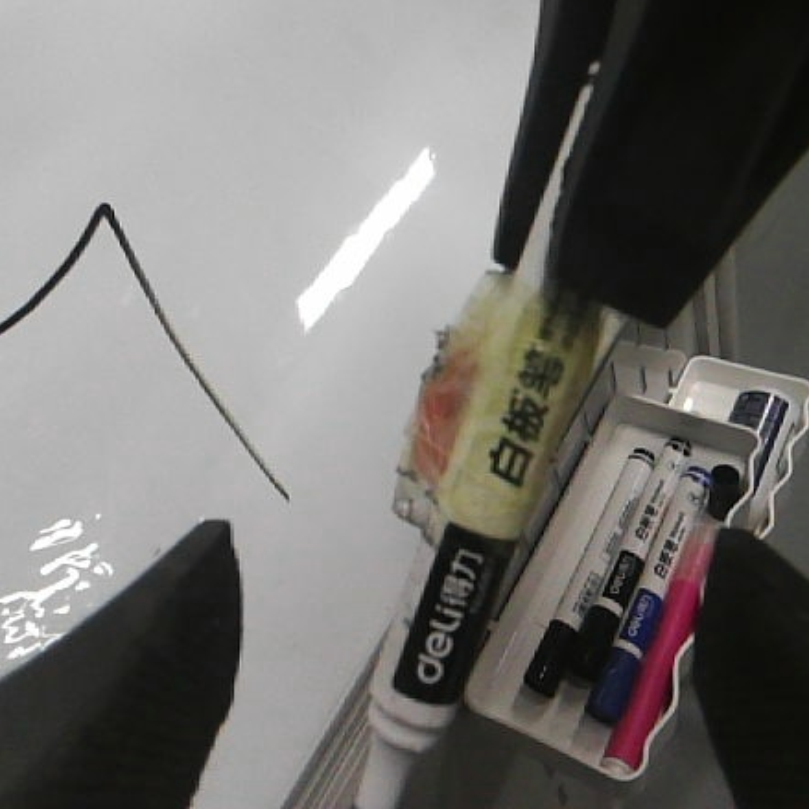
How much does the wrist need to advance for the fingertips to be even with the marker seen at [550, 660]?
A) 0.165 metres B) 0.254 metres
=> B) 0.254 metres
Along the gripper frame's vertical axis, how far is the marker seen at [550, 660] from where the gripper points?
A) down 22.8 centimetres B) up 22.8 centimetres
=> A) down 22.8 centimetres
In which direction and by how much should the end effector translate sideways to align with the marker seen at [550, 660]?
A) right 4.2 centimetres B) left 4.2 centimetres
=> A) right 4.2 centimetres
